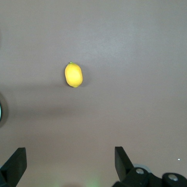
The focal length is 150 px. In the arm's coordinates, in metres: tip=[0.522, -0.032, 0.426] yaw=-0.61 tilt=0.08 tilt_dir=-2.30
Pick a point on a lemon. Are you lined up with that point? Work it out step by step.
Lemon: pixel (73, 75)
Where the gripper would land: (77, 88)
Error right in the picture: about -0.012 m
Error up in the picture: about 0.055 m
Picture right, in the arm's axes = (cos(yaw), sin(yaw)) = (cos(-0.61), sin(-0.61)) = (0.820, -0.573)
Picture up, in the arm's axes = (-sin(yaw), cos(yaw)) = (0.573, 0.820)
Move = error right * picture right + error up * picture up = -0.012 * (0.820, -0.573) + 0.055 * (0.573, 0.820) = (0.022, 0.052) m
New position = tip + move = (0.522, -0.032) + (0.022, 0.052) = (0.544, 0.020) m
Distance to move = sqrt(0.022^2 + 0.052^2) = 0.056 m
Lined up (within 0.02 m)? 0.056 >= 0.02, so no
